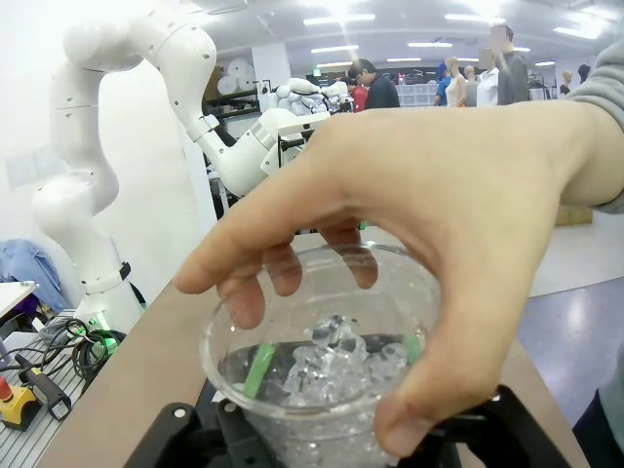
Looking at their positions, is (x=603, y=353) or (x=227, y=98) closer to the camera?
(x=603, y=353)

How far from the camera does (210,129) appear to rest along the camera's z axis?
0.578 meters

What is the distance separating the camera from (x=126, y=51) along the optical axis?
1.610ft

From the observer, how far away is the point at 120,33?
0.453m

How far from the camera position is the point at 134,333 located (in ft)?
1.718

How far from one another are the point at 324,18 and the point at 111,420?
5.124 metres

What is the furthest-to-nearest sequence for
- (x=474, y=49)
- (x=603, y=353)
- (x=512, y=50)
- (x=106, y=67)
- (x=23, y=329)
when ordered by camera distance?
(x=474, y=49), (x=512, y=50), (x=23, y=329), (x=603, y=353), (x=106, y=67)

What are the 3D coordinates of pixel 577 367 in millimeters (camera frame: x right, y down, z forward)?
(1327, 610, 1314)

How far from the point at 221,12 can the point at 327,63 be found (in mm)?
2271

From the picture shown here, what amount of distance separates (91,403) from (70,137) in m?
0.483

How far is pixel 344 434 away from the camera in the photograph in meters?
0.091

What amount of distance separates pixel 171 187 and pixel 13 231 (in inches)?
54.08

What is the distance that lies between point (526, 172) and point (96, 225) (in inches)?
29.79

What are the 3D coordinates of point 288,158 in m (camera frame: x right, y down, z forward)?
(-0.036, -0.129, 0.509)

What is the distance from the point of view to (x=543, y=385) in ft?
1.012

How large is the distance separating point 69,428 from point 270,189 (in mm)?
442

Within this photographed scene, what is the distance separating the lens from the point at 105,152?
156.8 centimetres

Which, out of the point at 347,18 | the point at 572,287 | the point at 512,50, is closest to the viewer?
the point at 572,287

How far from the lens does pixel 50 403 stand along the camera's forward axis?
1.532 ft

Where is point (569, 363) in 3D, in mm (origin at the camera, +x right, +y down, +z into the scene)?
(1301, 597, 1356)

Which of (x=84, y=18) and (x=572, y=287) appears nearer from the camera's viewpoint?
(x=84, y=18)

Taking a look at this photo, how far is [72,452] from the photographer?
0.953 ft
